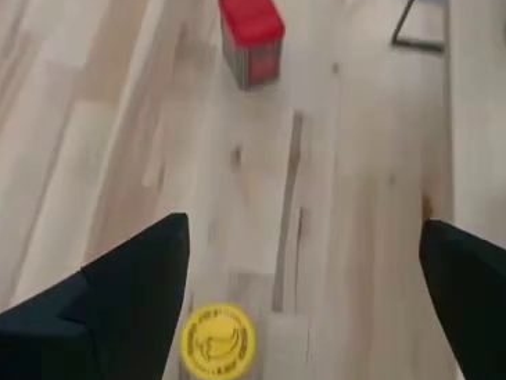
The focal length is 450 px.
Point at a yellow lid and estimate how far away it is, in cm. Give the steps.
Position in the image: (218, 343)
Edges: (180, 343), (255, 343)
Apparent size = 255 - 180 = 75 px
Actual size: about 4.7 cm
Distance = focal length * actual size / apparent size = 450 * 4.7 / 75 = 28.2 cm
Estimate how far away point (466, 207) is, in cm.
27.7
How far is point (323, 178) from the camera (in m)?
0.437
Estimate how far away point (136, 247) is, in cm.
8.5
